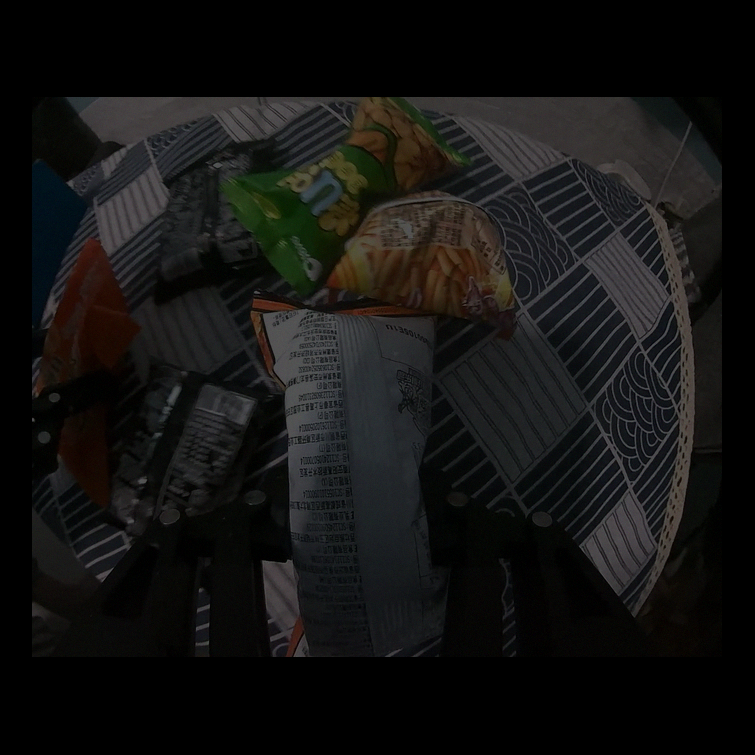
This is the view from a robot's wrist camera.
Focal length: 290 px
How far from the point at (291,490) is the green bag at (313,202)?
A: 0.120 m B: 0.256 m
A
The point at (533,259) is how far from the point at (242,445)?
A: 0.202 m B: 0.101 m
A
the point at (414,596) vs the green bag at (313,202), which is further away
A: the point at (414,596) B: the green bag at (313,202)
B
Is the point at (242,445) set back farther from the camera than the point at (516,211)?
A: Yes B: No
B
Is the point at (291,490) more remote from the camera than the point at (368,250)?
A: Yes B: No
B
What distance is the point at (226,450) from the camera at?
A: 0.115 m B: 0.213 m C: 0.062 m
A
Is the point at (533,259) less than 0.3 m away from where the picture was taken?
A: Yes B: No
A
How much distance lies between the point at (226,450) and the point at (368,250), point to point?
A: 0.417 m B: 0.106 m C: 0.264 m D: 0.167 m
B
